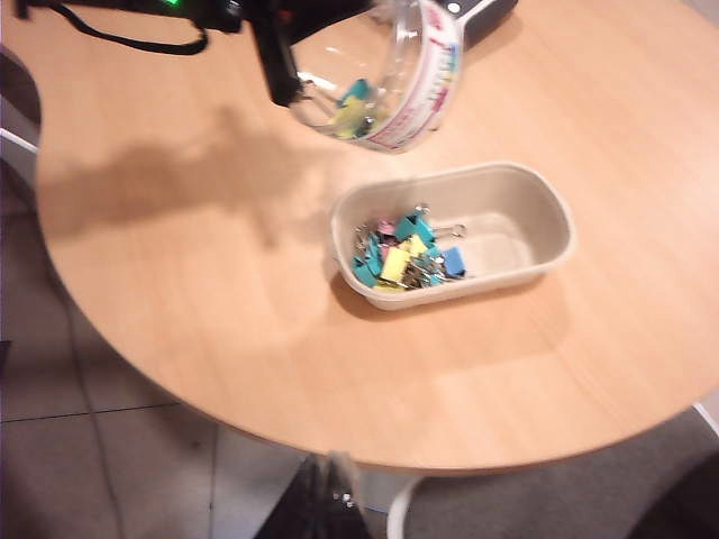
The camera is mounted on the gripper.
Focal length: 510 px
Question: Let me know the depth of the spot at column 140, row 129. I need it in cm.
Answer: 54.1

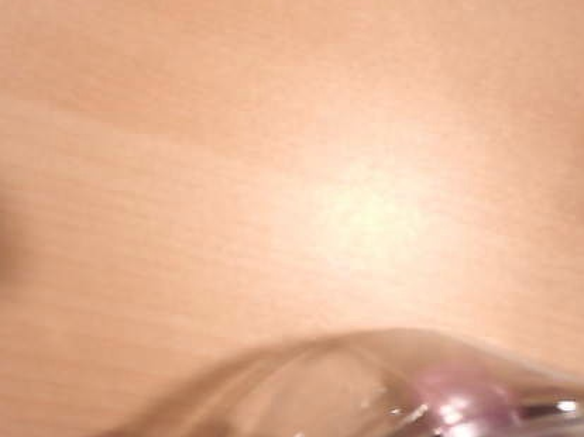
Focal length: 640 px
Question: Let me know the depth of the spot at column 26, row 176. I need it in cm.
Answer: 11.9

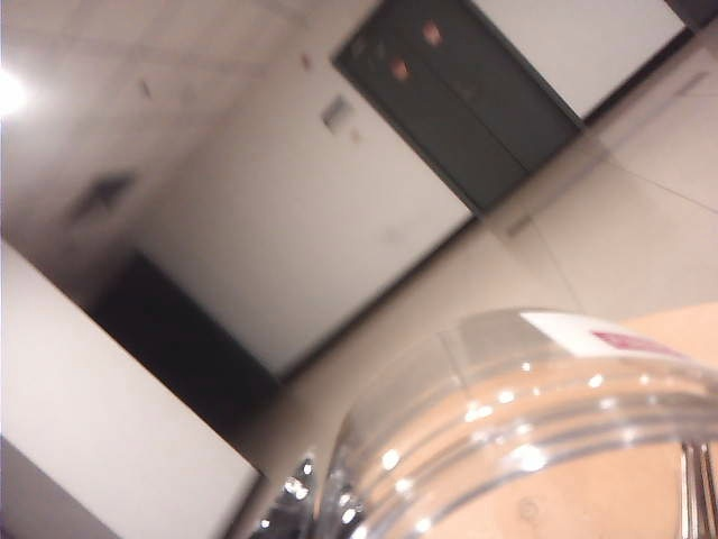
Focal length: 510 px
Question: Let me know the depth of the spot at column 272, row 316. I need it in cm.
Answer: 365.8

